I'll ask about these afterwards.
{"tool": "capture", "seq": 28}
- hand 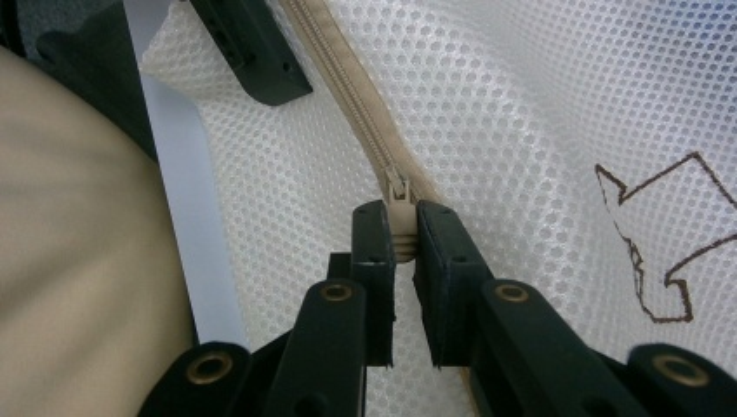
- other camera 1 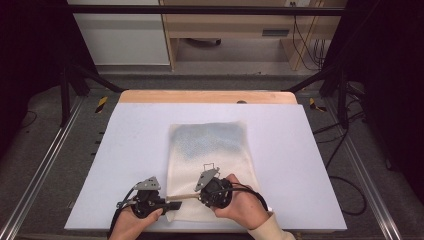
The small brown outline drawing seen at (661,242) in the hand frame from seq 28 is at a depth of 14.1cm.
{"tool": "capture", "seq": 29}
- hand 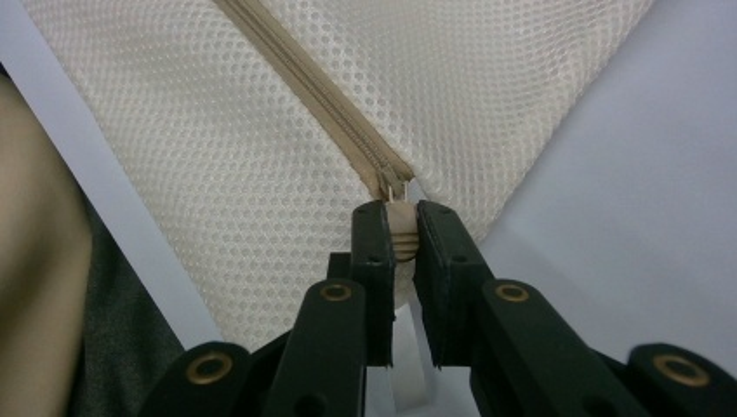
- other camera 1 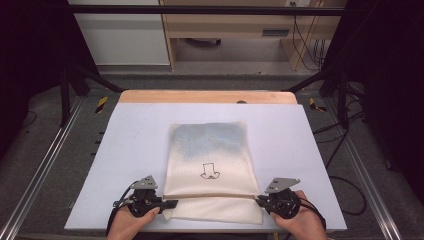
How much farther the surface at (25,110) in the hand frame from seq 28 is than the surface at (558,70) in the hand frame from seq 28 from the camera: 2.9cm.
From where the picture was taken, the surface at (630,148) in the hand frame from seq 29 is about 14.2cm away.
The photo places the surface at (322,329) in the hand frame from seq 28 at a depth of 5.9cm.
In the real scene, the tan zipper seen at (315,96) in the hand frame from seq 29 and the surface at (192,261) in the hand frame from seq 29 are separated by 5.8cm, point to point.
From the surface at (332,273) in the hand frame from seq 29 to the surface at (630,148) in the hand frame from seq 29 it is 13.0cm.
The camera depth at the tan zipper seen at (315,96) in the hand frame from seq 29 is 10.4cm.
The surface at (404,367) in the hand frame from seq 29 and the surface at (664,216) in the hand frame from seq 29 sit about 11.2cm from each other.
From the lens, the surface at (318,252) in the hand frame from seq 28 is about 11.0cm away.
